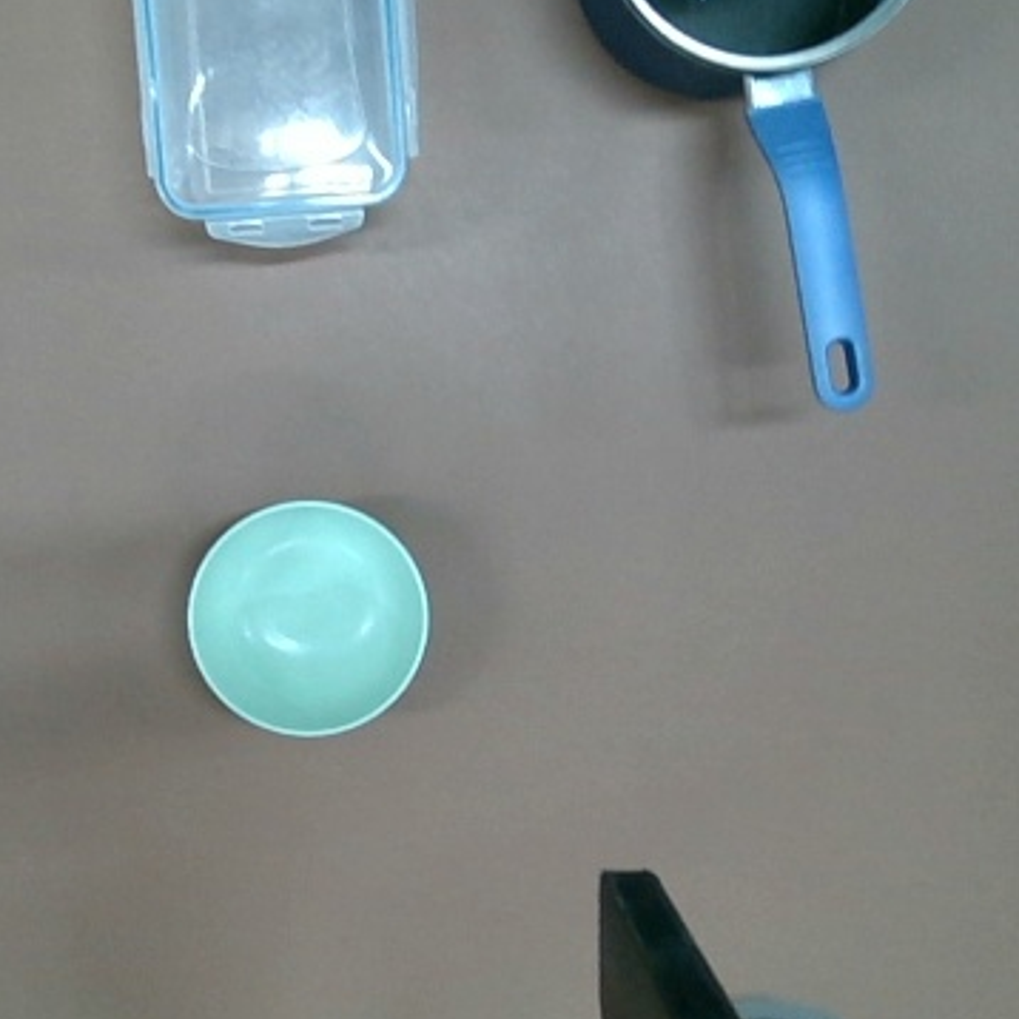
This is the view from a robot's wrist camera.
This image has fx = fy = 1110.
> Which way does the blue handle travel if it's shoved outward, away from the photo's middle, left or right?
right
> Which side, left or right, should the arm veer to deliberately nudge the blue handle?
right
